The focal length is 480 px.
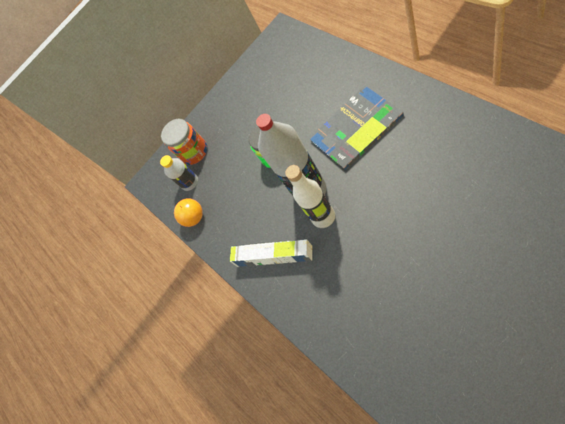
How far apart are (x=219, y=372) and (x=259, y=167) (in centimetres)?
102.3

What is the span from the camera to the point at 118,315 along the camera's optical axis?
2.223 metres

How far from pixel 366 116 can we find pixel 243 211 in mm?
400

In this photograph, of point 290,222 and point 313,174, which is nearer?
point 313,174

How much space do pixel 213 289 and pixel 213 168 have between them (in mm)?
895

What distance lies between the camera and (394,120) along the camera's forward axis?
1190 mm

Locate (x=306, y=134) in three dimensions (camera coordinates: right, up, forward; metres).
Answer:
(0.063, 0.207, 1.283)

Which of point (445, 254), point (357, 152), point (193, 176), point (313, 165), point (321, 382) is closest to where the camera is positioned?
point (445, 254)

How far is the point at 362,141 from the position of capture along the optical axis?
3.923ft

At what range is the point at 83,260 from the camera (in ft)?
7.980

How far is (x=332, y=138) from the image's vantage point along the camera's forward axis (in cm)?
123.0

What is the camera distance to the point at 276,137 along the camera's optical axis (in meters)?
0.967

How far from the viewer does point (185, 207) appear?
1.238m

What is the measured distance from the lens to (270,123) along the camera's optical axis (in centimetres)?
94.2

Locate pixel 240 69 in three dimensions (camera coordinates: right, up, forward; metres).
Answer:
(-0.129, 0.436, 1.468)

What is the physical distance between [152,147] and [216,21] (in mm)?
483
